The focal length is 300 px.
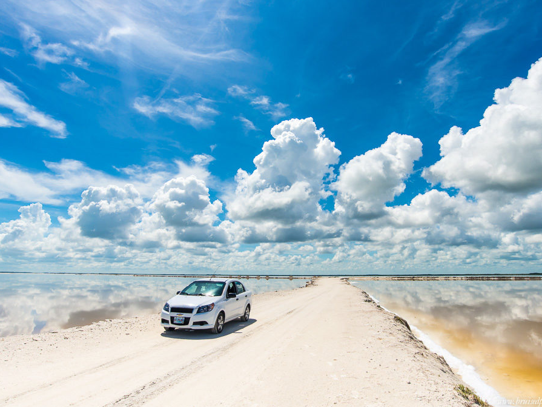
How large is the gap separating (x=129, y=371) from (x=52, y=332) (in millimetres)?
8387

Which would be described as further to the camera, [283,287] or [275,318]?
[283,287]

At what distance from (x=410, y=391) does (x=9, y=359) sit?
10883 mm

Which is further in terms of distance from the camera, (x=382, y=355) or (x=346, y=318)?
(x=346, y=318)

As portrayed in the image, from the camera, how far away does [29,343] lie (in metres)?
11.1

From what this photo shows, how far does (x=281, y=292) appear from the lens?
41.6 meters

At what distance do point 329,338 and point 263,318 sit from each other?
19.4 ft

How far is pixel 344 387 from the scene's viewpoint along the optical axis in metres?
6.42

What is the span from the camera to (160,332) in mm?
12753

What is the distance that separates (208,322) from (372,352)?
625cm

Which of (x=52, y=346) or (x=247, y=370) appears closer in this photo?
(x=247, y=370)

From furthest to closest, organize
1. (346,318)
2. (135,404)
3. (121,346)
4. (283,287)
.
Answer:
(283,287)
(346,318)
(121,346)
(135,404)

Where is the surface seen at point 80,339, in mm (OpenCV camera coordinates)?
(-7230, 5248, 11641)

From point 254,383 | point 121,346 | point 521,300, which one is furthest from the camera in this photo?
point 521,300

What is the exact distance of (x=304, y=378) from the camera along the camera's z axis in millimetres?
6981

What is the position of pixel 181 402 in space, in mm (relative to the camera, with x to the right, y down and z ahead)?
(-1669, 3778, 5665)

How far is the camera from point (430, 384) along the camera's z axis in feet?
21.1

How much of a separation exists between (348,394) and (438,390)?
193 centimetres

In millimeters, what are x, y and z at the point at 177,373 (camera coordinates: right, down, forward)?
(-2284, 4190, 7364)

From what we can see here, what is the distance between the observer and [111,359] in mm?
8779

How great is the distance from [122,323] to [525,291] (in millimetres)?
58906

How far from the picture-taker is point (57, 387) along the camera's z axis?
21.3 feet

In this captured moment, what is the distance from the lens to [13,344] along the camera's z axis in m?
10.9
